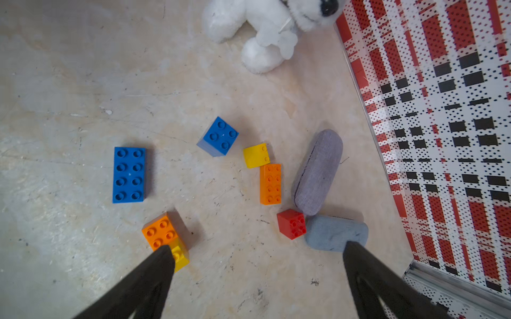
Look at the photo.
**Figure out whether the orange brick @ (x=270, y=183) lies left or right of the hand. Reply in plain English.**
To bring the tool in line with the orange brick @ (x=270, y=183), nudge it right.

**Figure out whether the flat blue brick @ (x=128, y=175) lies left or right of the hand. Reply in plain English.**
To bring the tool in line with the flat blue brick @ (x=128, y=175), nudge it left.

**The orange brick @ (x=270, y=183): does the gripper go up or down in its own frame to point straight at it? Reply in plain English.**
To aim directly at the orange brick @ (x=270, y=183), the end effector must shift, in its own frame, down.

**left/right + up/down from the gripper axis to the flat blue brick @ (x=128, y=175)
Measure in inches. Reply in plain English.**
The sideways and vertical offset from the gripper's axis to the flat blue brick @ (x=128, y=175) is 6.3 inches left and 1.2 inches down.

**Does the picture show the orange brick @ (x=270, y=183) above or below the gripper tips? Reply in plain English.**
The orange brick @ (x=270, y=183) appears above the gripper tips in the picture.

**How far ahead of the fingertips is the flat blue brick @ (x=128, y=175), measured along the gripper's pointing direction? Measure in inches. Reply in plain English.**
Along the gripper's pointing direction, the flat blue brick @ (x=128, y=175) lies ahead of the fingertips by 4.9 inches.

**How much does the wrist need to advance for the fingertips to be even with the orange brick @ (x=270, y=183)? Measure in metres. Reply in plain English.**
The axial distance from the jaws to the orange brick @ (x=270, y=183) is 0.187 metres.

